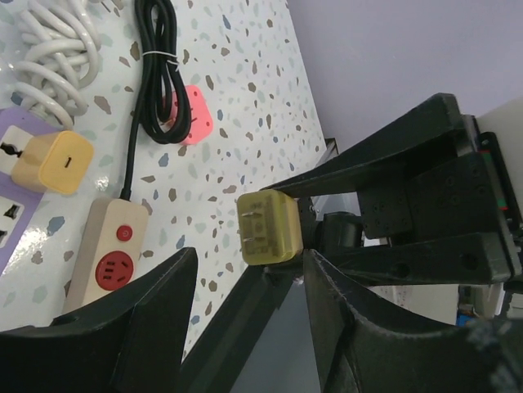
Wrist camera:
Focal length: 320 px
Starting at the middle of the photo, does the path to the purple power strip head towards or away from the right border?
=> Away from.
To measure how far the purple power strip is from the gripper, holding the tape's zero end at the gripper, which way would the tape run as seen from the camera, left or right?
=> Left.
